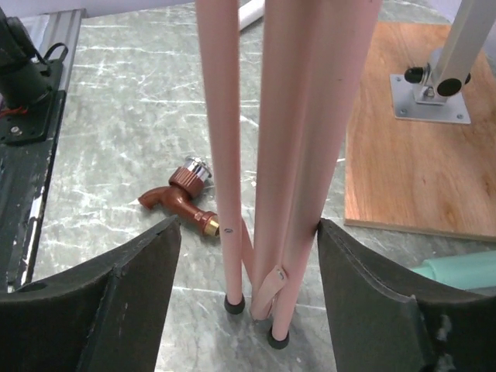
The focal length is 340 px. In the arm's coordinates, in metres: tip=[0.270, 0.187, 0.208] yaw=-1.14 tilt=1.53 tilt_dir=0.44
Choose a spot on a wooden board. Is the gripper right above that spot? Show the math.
Wooden board: at (439, 177)
Spot straight below the gripper: (260, 339)
Error right in the picture ≈ 0.213 m
Error up in the picture ≈ 0.175 m
Picture right, in the arm's axes = (cos(yaw), sin(yaw)) = (cos(-1.14), sin(-1.14)) = (0.418, -0.909)
Picture up, in the arm's axes = (-sin(yaw), cos(yaw)) = (0.909, 0.418)
Move = error right × picture right + error up × picture up = 0.213 × (0.418, -0.909) + 0.175 × (0.909, 0.418) = (0.248, -0.120) m
Target = tip + move = (0.270, 0.187) + (0.248, -0.120) = (0.518, 0.067) m
Distance to move = √(0.248² + (-0.120)²) = 0.276 m
Lined up (within 0.02 m)? 0.276 ≥ 0.02, so no
